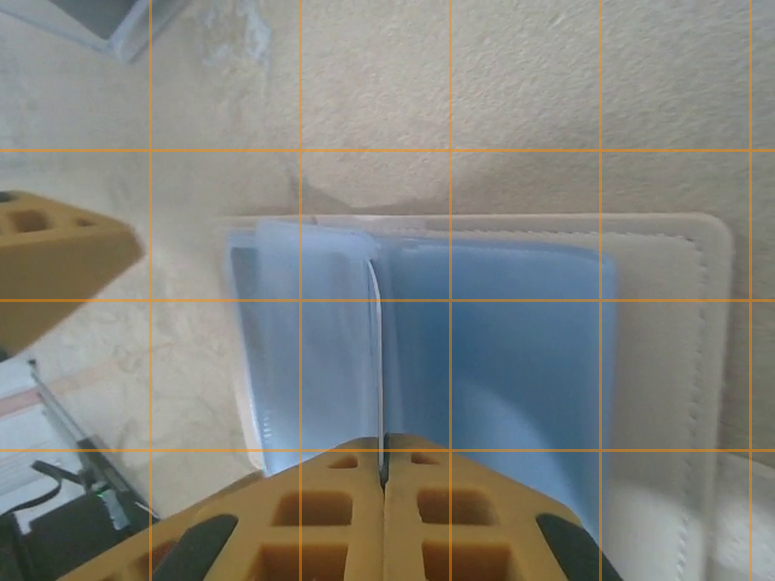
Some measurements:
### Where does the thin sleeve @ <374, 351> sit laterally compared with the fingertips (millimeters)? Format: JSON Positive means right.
{"right_mm": -4}

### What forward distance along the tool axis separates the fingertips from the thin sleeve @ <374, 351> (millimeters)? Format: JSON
{"estimate_mm": 41}

